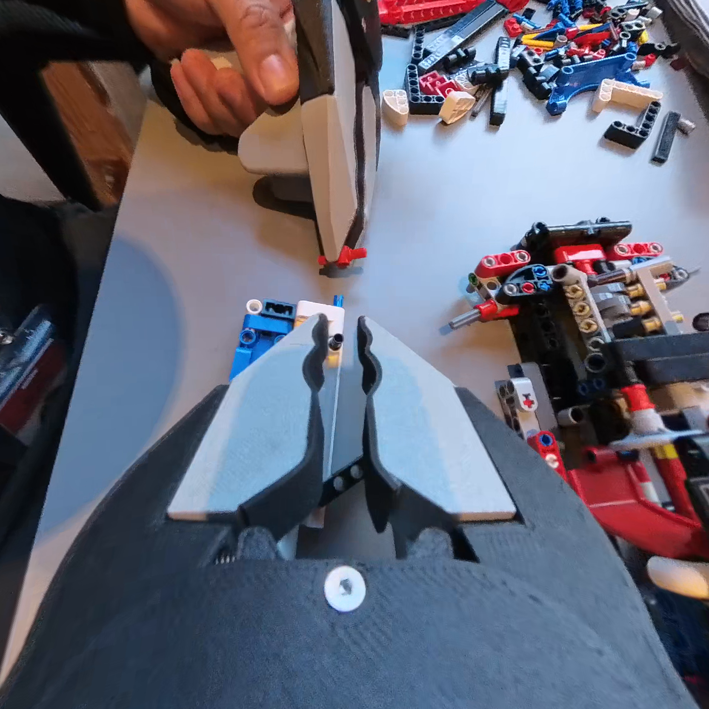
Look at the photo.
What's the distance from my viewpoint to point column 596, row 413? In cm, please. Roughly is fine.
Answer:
14 cm
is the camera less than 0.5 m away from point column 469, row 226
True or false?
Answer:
true
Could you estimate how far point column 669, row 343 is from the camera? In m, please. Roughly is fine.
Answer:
0.12 m
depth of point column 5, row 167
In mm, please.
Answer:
1102 mm
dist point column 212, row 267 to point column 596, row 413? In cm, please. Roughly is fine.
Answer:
19 cm
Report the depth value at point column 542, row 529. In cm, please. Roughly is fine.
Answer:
6 cm
